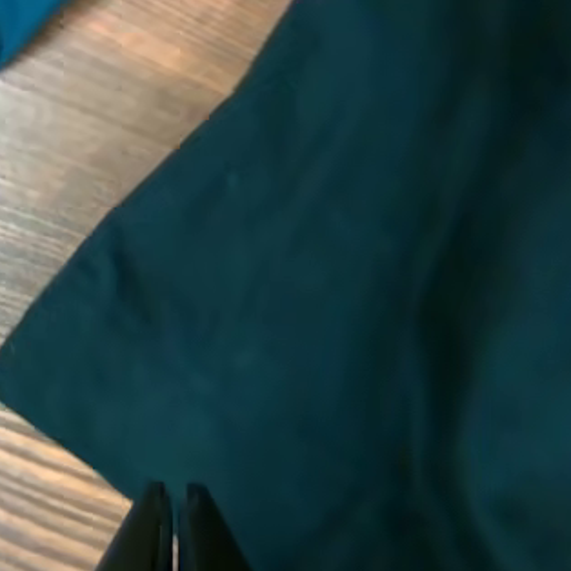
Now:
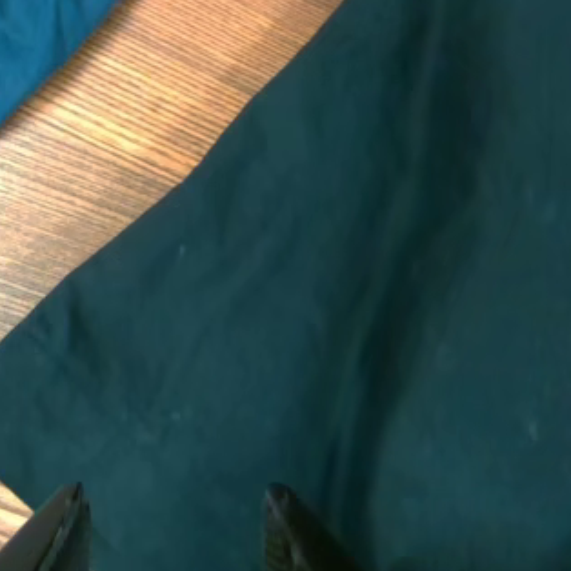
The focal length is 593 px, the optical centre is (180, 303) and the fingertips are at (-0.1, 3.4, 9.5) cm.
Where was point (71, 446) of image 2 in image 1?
[127, 405]
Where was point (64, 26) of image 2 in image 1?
out of view
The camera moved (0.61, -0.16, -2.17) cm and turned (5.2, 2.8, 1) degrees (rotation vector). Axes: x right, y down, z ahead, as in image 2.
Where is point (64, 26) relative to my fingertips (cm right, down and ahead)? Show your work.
In image 1: out of view, so can't triangulate
Estimated depth ≈ 21.6 cm
Right of the camera = (x - centre x) · depth / focal length = (64 - 180) · 21.6 / 593 = -4.2 cm
Down from the camera = (y - centre y) · depth / focal length = (26 - 303) · 21.6 / 593 = -10.1 cm
Offset = (right, down, depth) - fingertips = (-4.2, -10.1, 21.6) - (-0.1, 3.4, 9.5) = (-4.1, -13.5, 12.1) cm
If I closed now, would that point be between the fingertips? no
